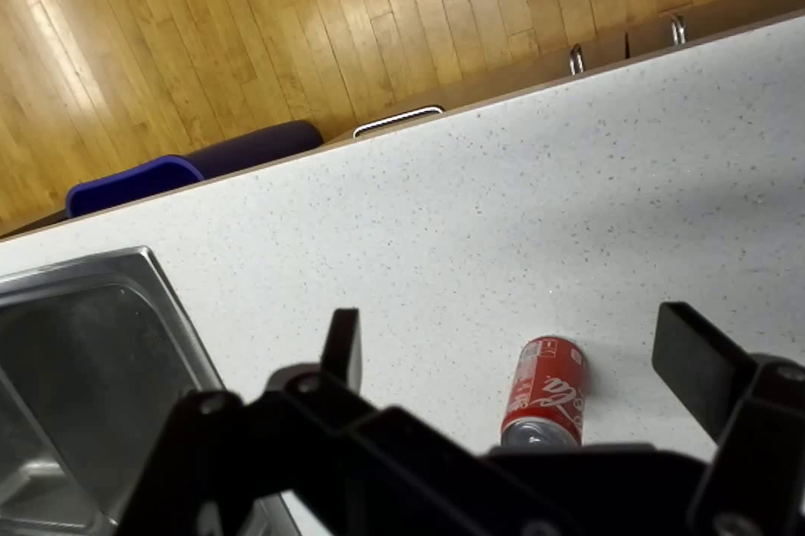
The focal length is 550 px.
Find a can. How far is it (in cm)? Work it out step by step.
Position in the image: (544, 406)
Edge pixels: (511, 389), (583, 394)
Apparent size = sqrt((583 - 511)^2 + (394 - 389)^2) = 72 px
Real size ≈ 5.2 cm
Distance = focal length * real size / apparent size = 550 * 5.2 / 72 = 39.7 cm
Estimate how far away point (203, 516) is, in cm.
8.3
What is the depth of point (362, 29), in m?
1.480
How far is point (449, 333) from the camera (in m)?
0.493
